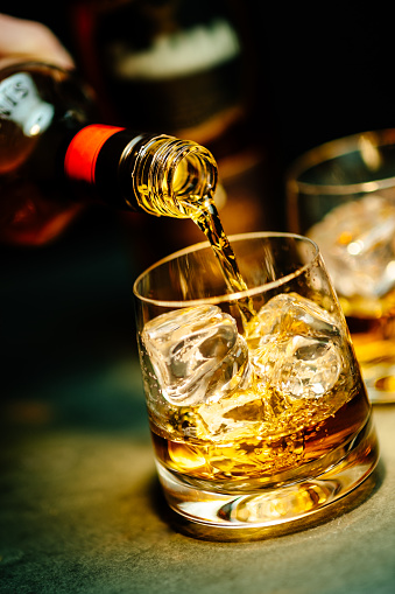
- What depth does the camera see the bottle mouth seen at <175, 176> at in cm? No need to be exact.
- In this image, the depth of the bottle mouth seen at <175, 176> is roughly 51 cm.
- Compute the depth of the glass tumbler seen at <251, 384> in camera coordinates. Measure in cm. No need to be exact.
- The range from the camera to the glass tumbler seen at <251, 384> is 48 cm.
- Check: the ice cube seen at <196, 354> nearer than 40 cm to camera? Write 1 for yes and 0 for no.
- 0
